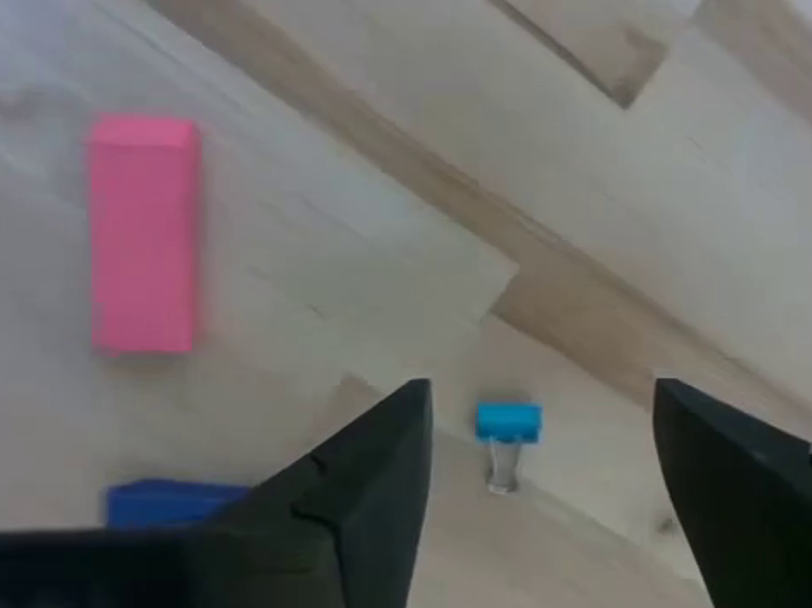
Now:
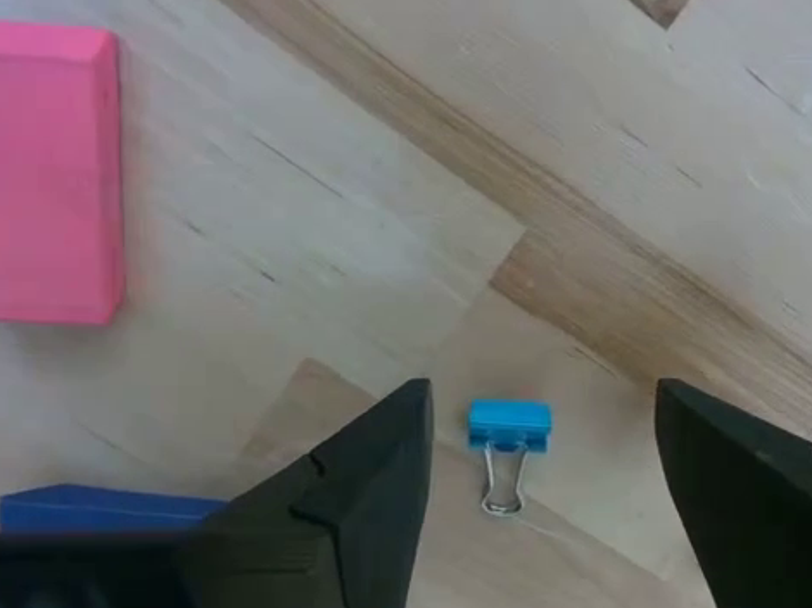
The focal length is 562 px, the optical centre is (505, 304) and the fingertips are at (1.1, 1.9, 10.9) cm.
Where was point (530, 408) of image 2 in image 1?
[525, 409]
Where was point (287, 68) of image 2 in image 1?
[327, 144]
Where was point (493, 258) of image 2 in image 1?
[493, 290]
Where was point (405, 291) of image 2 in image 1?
[423, 318]
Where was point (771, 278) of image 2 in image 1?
[710, 301]
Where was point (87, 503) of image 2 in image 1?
[173, 494]
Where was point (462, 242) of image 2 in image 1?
[467, 279]
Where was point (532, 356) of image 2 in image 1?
[527, 368]
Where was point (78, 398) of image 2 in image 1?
[164, 411]
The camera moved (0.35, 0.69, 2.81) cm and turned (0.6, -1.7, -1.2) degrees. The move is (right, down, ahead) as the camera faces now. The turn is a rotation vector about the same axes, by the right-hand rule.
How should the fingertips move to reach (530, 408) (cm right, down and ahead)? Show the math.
In image 1: (525, 409)
Lens distortion: small, but the parallax is too slight for a reliable depth
Estimated depth ≈ 10.8 cm
Right of the camera = (x − centre x) × depth / focal length = (530 − 505) × 10.8 / 562 = 0.5 cm
Down from the camera = (y − centre y) × depth / focal length = (408 − 304) × 10.8 / 562 = 2.0 cm
From the fingertips = (right, down, depth) − fingertips = (0.5, 2.0, 10.8) − (1.1, 1.9, 10.9) = (-0.6, 0.1, -0.1) cm
Between the fingers? yes
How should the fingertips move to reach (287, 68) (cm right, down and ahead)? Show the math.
In image 1: (327, 144)
Lens distortion: small
With the camera's turn undone = (327, 144) rotated by (-0.6, 1.7, 1.2) degrees = (349, 148)
Shift in y = 148 − 68 = 80 px
Pixels from centre = 148 − 304 = -156 px
Depth = (focal length × move down − pixels from centre × move ahead) / shift = (562 × 0.69 − (-156) × 2.81) / 80 = (387.78 − (-438.36)) / 80 = 826.14 / 80 = 10.3 cm
Right of the camera = (x − centre x) × depth / focal length = (287 − 505) × 10.3 / 562 = -4.0 cm
Down from the camera = (y − centre y) × depth / focal length = (68 − 304) × 10.3 / 562 = -4.3 cm
From the fingertips = (right, down, depth) − fingertips = (-4.0, -4.3, 10.3) − (1.1, 1.9, 10.9) = (-5.1, -6.2, -0.6) cm
Between the fingers? no
